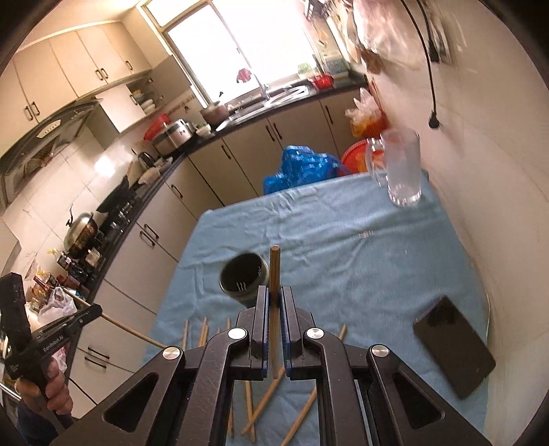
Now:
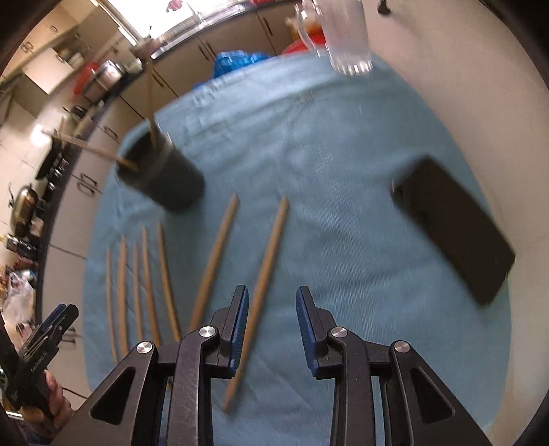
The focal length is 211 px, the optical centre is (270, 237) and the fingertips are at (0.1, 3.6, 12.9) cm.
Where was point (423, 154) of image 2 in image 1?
[443, 294]
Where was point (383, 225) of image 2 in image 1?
[403, 347]
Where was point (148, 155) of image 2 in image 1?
[256, 279]
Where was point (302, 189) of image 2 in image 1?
[356, 318]
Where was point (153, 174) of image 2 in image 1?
[254, 295]
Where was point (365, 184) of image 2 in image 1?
[398, 318]
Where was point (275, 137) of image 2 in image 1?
[341, 270]
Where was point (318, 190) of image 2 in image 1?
[367, 321]
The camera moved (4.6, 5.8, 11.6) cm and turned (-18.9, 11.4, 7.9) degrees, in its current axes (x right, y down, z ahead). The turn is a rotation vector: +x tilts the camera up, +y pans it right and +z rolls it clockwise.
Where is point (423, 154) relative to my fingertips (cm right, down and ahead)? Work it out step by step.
In image 1: (443, 294)
Lens distortion: too large to triangulate
Estimated depth ≈ 18.3 cm
Right of the camera ≈ 17.7 cm
Down from the camera ≈ -9.5 cm
From the fingertips = (right, down, depth) - fingertips = (17.7, -9.5, 18.3) - (0.1, 3.6, 12.9) = (17.6, -13.1, 5.4) cm
Is that point where the fingertips would close? no
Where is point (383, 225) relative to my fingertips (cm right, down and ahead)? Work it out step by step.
In image 1: (403, 347)
Lens distortion: too large to triangulate
Estimated depth ≈ 17.8 cm
Right of the camera ≈ 10.6 cm
Down from the camera ≈ -1.1 cm
From the fingertips = (right, down, depth) - fingertips = (10.6, -1.1, 17.8) - (0.1, 3.6, 12.9) = (10.5, -4.7, 4.9) cm
Is that point where the fingertips would close? no
